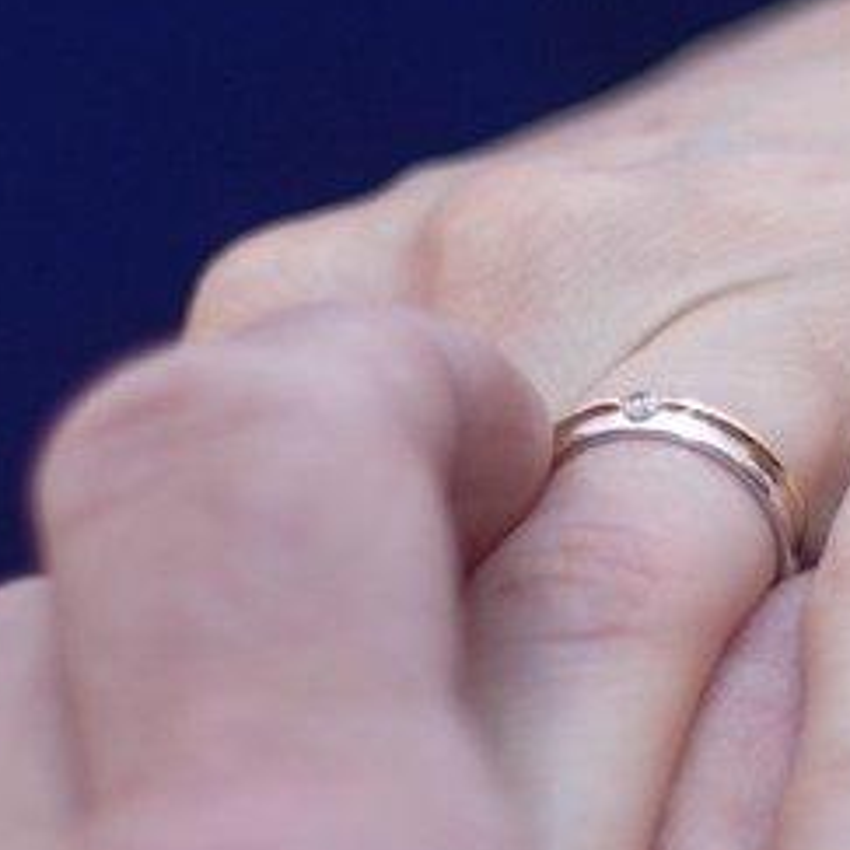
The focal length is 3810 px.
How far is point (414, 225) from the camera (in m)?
0.35
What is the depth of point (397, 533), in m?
0.25
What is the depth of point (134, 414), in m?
0.26
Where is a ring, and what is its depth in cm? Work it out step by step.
Location: (701, 442)
Edge pixels: (589, 404), (802, 508)
Size in pixels = √((802 - 589)² + (508 - 404)²) = 237 px
Real size ≈ 1.9 cm
Distance from the camera = focal length × real size / size in pixels = 3810 × 1.9 / 237 = 30.5 cm
